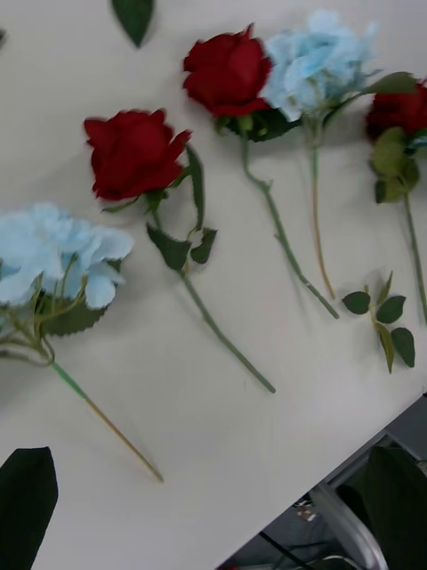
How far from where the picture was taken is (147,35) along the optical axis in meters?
0.329

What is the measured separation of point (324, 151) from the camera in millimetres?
411

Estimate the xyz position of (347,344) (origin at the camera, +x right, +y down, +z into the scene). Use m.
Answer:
(0.166, 0.072, 0.427)

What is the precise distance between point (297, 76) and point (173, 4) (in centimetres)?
14.8

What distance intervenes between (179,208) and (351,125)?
9.96 inches

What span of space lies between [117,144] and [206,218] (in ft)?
0.392

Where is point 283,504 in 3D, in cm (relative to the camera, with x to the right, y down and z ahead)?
(8.2, 25.0, 39.3)

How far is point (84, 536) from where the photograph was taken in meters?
0.312

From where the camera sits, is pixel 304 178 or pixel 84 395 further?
pixel 304 178

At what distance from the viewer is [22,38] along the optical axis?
11.39 inches

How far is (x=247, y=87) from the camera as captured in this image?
30.7 centimetres

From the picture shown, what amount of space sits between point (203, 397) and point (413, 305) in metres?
0.317

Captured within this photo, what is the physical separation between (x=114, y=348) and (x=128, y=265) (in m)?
0.077

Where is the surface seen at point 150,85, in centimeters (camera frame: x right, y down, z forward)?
(-5.8, -19.2, 33.1)

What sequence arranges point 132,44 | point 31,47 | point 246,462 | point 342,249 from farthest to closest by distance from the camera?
point 342,249
point 246,462
point 132,44
point 31,47

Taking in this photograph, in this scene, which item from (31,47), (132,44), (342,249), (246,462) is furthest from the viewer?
(342,249)

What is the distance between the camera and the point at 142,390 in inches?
13.03

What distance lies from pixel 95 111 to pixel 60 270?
17.6 cm

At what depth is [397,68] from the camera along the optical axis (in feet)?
1.499

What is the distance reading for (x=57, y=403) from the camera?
11.90 inches

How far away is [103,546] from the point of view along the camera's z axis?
31.8 centimetres

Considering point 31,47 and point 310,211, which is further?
point 310,211

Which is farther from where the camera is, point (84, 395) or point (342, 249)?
point (342, 249)
